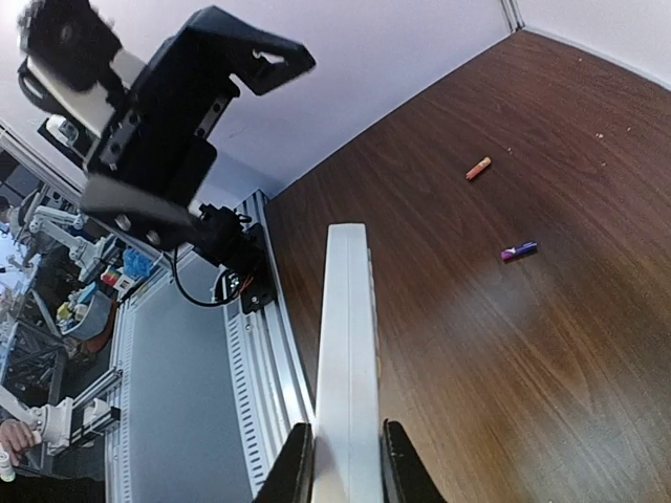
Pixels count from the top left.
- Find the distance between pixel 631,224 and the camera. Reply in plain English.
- Measured from the camera, pixel 631,224 is 31.4 cm away.
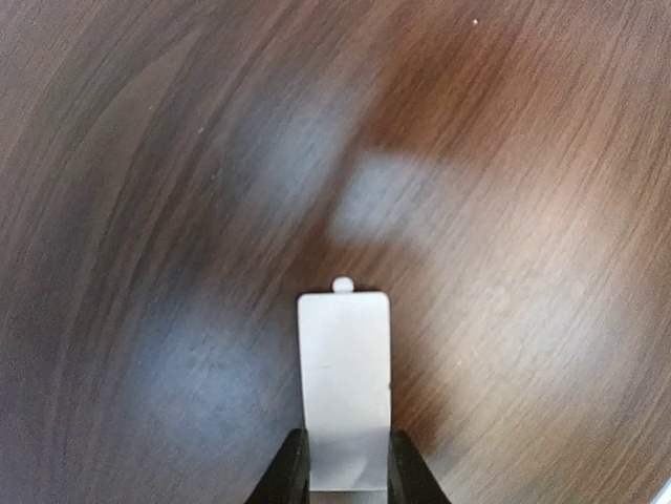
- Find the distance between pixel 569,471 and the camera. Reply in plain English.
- Measured from the camera, pixel 569,471 is 9.7 cm away.
